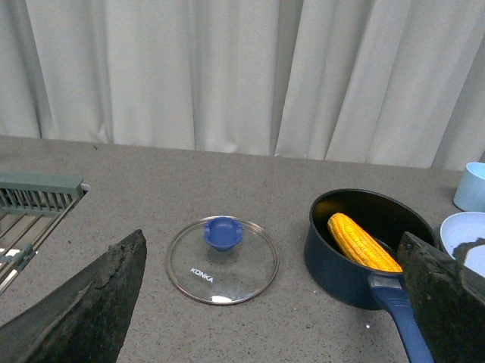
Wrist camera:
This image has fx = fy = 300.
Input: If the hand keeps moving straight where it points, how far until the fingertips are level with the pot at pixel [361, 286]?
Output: about 184 millimetres
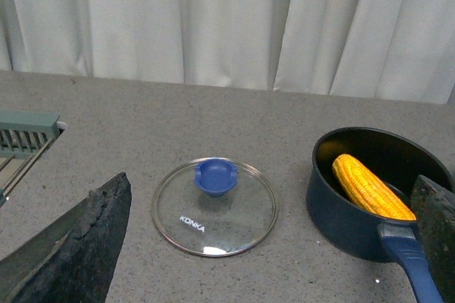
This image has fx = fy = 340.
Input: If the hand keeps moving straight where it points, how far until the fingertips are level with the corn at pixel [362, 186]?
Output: about 248 millimetres
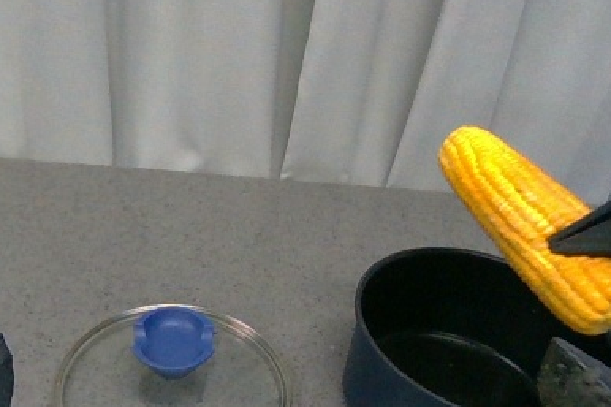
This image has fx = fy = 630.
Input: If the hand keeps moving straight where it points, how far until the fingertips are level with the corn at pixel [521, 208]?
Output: about 200 millimetres
